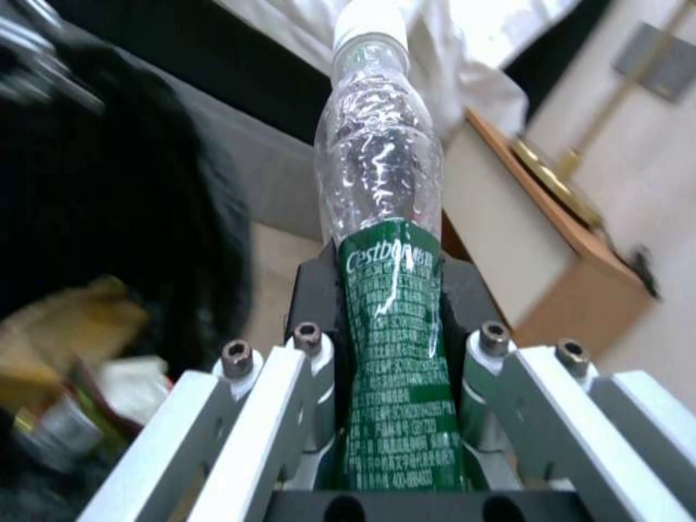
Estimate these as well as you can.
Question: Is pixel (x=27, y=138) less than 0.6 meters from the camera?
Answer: yes

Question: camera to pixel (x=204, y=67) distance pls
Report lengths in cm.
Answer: Its depth is about 71 centimeters.

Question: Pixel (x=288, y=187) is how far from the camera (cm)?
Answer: 86 centimeters, roughly.

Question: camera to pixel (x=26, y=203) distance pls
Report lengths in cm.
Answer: The depth is 31 centimeters.

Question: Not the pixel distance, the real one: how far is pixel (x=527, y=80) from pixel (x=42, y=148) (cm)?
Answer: Best guess: 107 centimeters.

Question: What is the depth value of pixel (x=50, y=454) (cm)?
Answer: Close to 24 centimeters.

